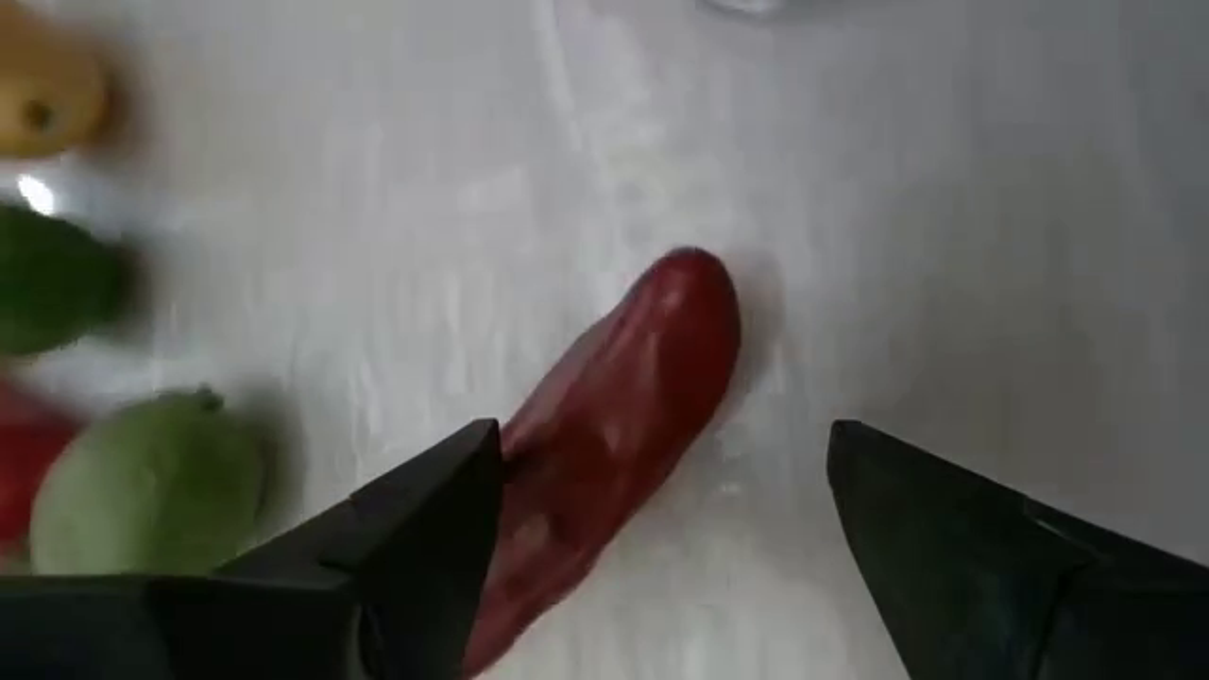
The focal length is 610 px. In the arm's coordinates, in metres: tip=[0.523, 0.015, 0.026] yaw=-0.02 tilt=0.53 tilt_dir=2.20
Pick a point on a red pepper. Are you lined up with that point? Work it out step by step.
Red pepper: at (624, 416)
Spot straight below the gripper: (667, 452)
Gap right in the picture: about -0.007 m
Gap up in the picture: about 0.007 m
Picture right, in the arm's axes = (cos(yaw), sin(yaw)) = (cos(-0.02), sin(-0.02)) = (1.000, -0.020)
Picture up, in the arm's axes = (-sin(yaw), cos(yaw)) = (0.020, 1.000)
Move = gap right * picture right + gap up * picture up = -0.007 * (1.000, -0.020) + 0.007 * (0.020, 1.000) = (-0.007, 0.007) m
New position = tip + move = (0.523, 0.015) + (-0.007, 0.007) = (0.516, 0.022) m
Distance to move = sqrt((-0.007)^2 + 0.007^2) = 0.010 m
Lined up (within 0.02 m)? 0.010 < 0.02, so yes
